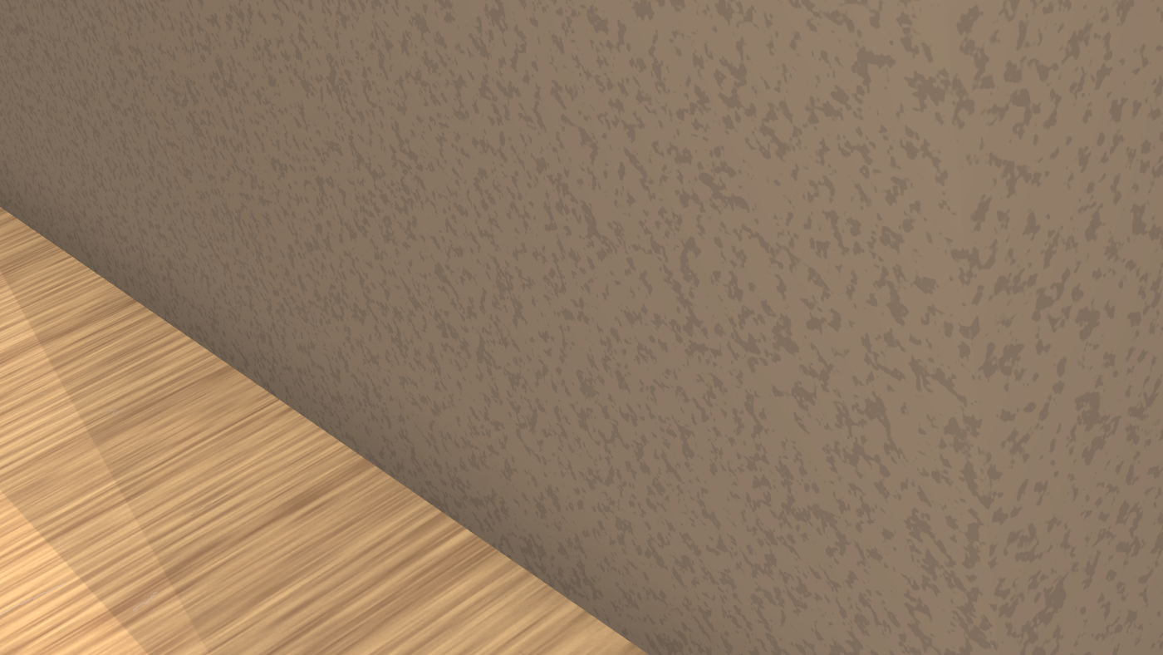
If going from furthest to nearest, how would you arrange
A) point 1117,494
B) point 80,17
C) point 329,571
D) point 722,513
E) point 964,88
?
point 80,17 → point 329,571 → point 722,513 → point 1117,494 → point 964,88

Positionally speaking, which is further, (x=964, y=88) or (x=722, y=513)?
(x=722, y=513)

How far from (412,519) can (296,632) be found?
46 mm

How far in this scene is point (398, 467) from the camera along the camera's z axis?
1.352 ft

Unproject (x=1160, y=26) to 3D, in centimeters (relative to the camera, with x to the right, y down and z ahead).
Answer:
(7.9, -4.1, 22.1)

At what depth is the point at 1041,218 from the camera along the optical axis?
0.713ft

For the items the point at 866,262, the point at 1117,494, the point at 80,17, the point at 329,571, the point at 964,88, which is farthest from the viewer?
the point at 80,17

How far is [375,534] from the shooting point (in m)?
0.40

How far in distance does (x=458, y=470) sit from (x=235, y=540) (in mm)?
68

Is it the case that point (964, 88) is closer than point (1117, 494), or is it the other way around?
point (964, 88)

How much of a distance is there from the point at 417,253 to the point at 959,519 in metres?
0.15

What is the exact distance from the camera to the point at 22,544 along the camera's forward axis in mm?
427

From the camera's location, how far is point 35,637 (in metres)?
0.39

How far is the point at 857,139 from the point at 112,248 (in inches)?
15.10

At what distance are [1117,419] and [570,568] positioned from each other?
0.14 meters

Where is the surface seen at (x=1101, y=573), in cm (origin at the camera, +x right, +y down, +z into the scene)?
(8.0, 3.8, 25.1)

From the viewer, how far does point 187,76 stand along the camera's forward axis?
419 millimetres

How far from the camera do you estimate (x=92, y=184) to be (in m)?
0.54

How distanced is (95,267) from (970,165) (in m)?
0.43

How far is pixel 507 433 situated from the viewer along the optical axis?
0.35 m

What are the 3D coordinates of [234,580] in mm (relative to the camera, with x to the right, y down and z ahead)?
(-84, 61, 394)

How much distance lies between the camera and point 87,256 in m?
0.58
